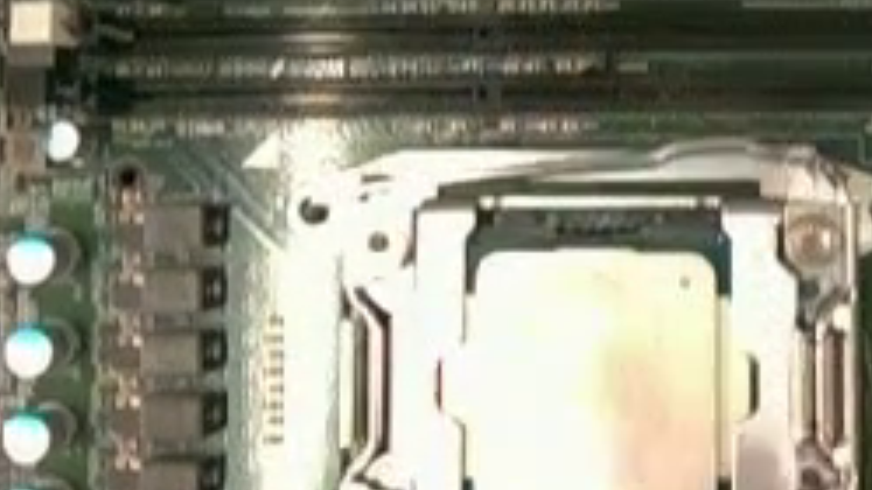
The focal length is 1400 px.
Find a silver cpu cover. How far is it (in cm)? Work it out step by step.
Location: (597, 393)
Edges: (341, 383), (856, 383)
Size in pixels = 856 - 341 = 515 px
Actual size ≈ 8.2 cm
Depth = focal length · actual size / size in pixels = 1400 · 8.2 / 515 = 22.3 cm
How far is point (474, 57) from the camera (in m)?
0.230
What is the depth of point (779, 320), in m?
0.220
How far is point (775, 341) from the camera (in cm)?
21.9
